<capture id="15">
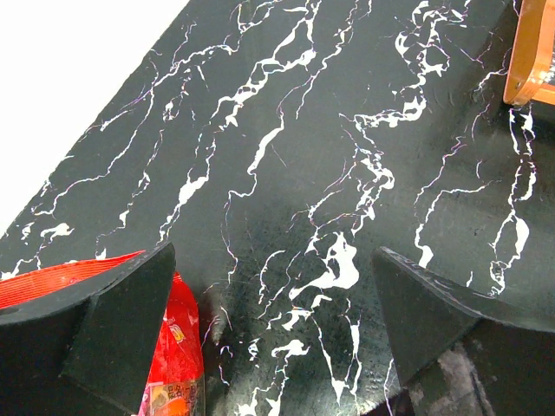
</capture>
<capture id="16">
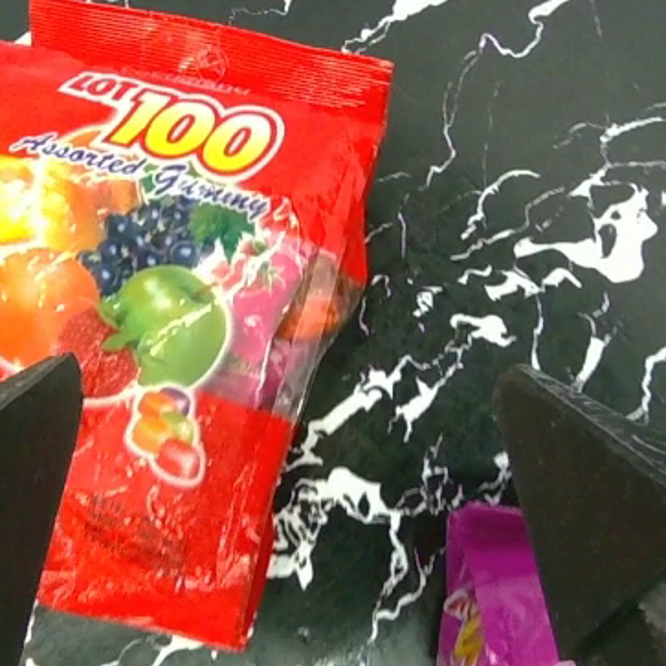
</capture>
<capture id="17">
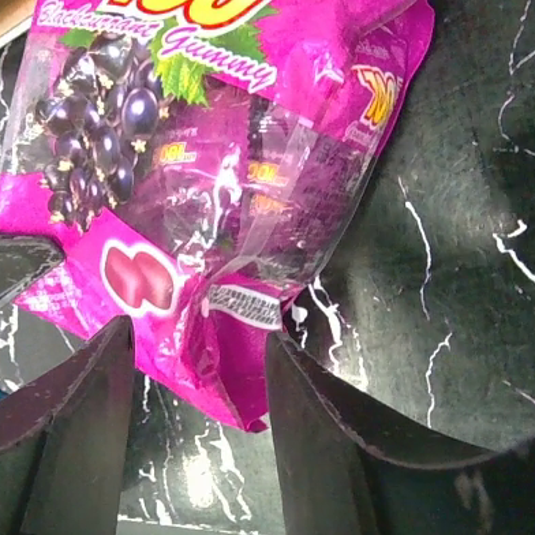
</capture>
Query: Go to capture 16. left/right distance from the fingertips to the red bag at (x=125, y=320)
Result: I'd say 4.9 centimetres to the left.
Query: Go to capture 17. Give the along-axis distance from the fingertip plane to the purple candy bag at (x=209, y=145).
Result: 4.3 centimetres more.
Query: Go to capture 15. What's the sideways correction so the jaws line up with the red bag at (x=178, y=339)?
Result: Close to 5.0 centimetres to the left.
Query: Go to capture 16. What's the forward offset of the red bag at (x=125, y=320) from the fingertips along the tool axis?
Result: Looks like 4.3 centimetres.
